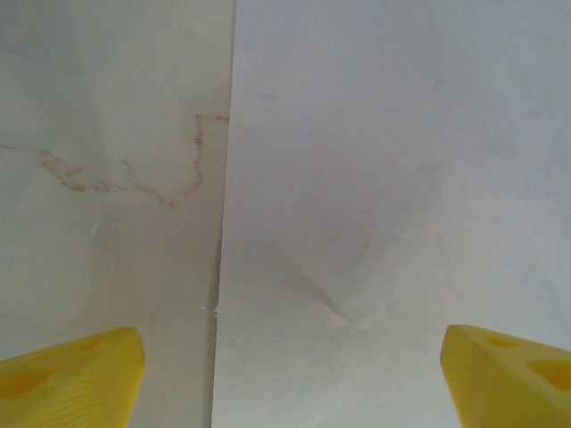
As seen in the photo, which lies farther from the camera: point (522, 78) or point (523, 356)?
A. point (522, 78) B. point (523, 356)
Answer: A
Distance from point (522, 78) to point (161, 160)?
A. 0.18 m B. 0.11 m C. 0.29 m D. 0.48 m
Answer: B
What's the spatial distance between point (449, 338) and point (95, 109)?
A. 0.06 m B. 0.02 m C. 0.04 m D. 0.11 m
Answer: D
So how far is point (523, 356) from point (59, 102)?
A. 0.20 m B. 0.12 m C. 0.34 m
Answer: B
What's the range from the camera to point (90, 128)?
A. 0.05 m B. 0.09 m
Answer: B
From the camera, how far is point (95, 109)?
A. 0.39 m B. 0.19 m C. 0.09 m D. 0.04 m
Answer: C
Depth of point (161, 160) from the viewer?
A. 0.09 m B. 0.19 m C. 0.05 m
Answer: A
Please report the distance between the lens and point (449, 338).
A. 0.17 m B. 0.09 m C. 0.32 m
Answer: B
